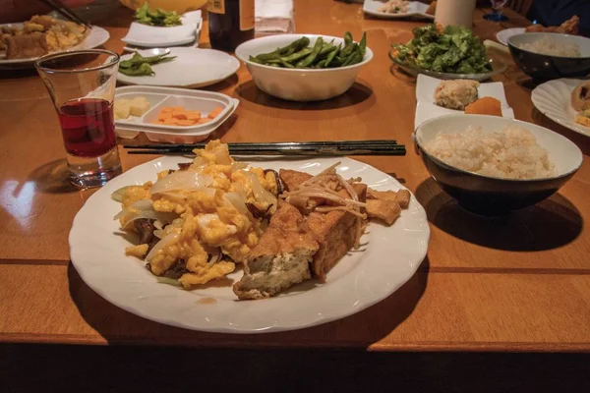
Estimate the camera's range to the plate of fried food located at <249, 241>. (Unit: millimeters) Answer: ~486 mm
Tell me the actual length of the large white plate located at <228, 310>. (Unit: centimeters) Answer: ~22.0 cm
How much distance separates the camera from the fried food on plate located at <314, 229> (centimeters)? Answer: ~47.2 cm
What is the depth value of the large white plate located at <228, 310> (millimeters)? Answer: ~423 mm
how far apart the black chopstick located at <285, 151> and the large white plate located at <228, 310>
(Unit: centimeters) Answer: ~20.2 cm
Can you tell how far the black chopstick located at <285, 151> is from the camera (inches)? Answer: ~23.3 in
